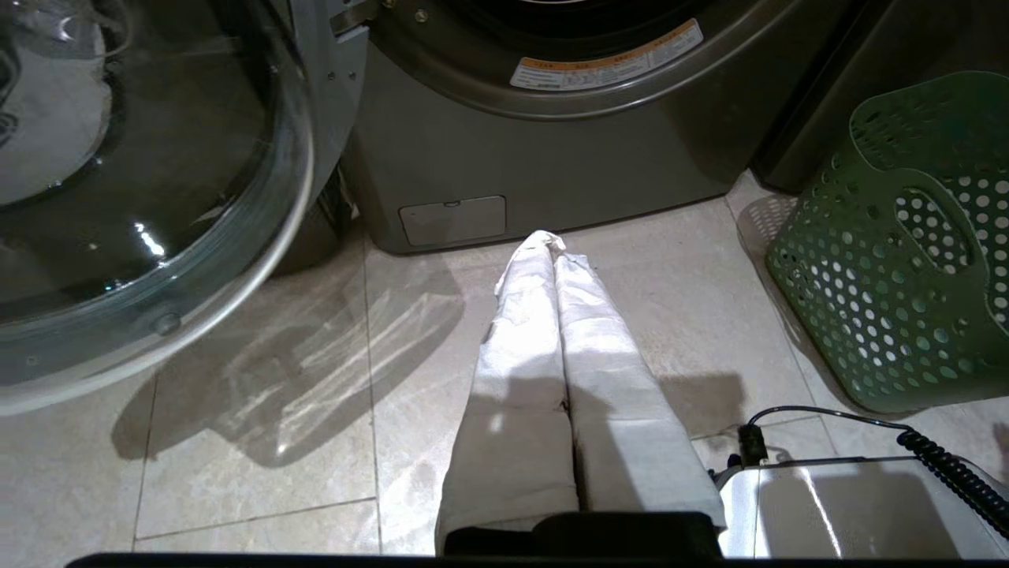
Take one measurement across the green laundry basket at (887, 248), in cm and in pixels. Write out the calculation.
True size ~ 43.3 cm
Edges: (887, 94), (887, 412)
Size in pixels = 412 - 94 = 318 px
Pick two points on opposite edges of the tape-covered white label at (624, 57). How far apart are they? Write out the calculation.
True size ~ 24.3 cm
Edges: (511, 83), (702, 40)
Size in pixels = sqrt((702 - 511)**2 + (83 - 40)**2) = 196 px
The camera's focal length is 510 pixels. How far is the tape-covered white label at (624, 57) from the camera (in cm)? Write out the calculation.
Depth = focal length * true size / size in pixels = 510 * 24.3 / 196 = 63.2 cm
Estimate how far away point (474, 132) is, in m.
0.650
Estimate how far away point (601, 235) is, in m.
0.918
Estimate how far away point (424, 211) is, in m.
0.783
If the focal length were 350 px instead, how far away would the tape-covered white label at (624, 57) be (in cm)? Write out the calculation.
Depth = focal length * true size / size in pixels = 350 * 24.3 / 196 = 43.4 cm
